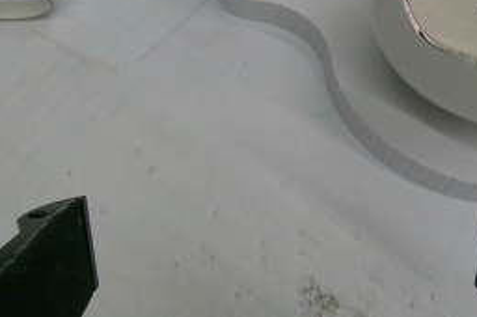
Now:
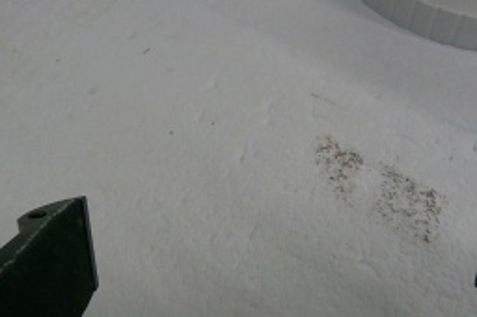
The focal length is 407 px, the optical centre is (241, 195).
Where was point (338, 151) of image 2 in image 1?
[318, 294]
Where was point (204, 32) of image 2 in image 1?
[204, 153]
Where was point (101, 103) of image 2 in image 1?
[112, 227]
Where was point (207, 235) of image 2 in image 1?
out of view
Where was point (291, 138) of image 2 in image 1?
[280, 278]
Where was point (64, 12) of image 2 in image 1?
[72, 115]
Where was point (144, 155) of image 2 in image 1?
[152, 287]
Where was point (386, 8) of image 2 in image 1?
[368, 143]
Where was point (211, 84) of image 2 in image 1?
[211, 214]
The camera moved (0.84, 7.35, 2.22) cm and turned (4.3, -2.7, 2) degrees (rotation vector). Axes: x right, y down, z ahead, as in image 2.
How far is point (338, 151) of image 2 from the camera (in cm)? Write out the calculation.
Match in image 1: (318, 294)
Lens distortion: small
Without the rotation = (318, 294) rotated by (-4.3, 2.7, -2) degrees = (344, 325)
Disparity in y = 325 - 151 = 174 px
Pixels from centre = 325 - 195 = 130 px
Depth = (focal length * move down - pixels from centre * move ahead) / disparity = (407 * 7.35 - 130 * 2.22) / 174 = (2991.45 - 288.6) / 174 = 2702.85 / 174 = 15.5 cm
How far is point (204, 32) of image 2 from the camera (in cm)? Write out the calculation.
Match in image 1: (204, 153)
Lens distortion: small
Without the rotation = (204, 153) rotated by (-4.3, 2.7, -2) degrees = (223, 185)
Disparity in y = 185 - 32 = 153 px
Pixels from centre = 185 - 195 = -10 px
Depth = (focal length * move down - pixels from centre * move ahead) / disparity = (407 * 7.35 - (-10) * 2.22) / 153 = (2991.45 - (-22.2)) / 153 = 3013.65 / 153 = 19.7 cm
